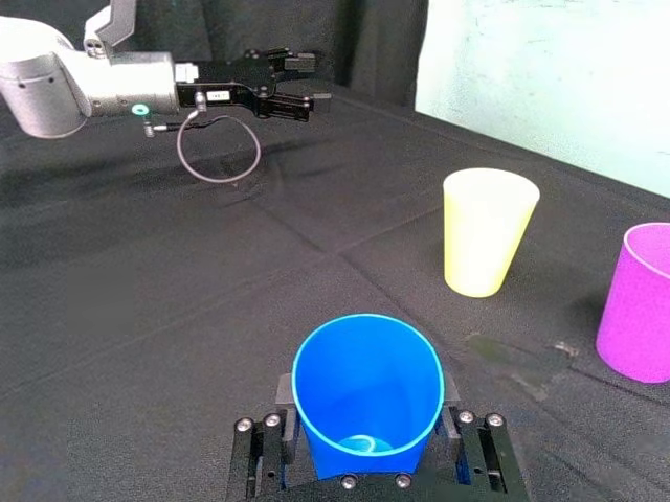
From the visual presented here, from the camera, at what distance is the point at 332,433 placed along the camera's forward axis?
0.20 meters

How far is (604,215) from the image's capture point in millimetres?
402

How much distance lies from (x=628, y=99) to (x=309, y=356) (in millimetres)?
734

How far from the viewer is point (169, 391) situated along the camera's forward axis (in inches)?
10.03

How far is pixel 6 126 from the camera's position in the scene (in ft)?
2.25

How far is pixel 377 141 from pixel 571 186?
0.839ft

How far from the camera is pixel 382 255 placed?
14.24 inches

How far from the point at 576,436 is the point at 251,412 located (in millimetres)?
181

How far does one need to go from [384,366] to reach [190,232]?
0.932 ft

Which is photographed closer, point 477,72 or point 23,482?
point 23,482

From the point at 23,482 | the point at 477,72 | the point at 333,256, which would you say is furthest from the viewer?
the point at 477,72

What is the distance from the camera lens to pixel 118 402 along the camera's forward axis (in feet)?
0.82

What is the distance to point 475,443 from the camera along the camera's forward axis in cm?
14.6

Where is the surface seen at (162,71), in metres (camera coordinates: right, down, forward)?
(-0.162, -0.172, 0.377)

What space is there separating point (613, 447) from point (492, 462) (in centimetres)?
12.1

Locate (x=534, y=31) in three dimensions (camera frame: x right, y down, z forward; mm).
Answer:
(354, -410, 740)

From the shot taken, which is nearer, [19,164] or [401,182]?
[401,182]

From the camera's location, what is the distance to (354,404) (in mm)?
197

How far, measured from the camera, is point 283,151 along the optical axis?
1.855 ft

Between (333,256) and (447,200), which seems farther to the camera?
(333,256)

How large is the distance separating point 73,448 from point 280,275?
0.18 meters

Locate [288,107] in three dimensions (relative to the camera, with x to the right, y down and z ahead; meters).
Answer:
(-0.050, -0.148, 0.403)

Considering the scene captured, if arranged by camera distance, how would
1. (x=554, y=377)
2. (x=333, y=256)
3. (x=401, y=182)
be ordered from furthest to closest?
(x=401, y=182), (x=333, y=256), (x=554, y=377)
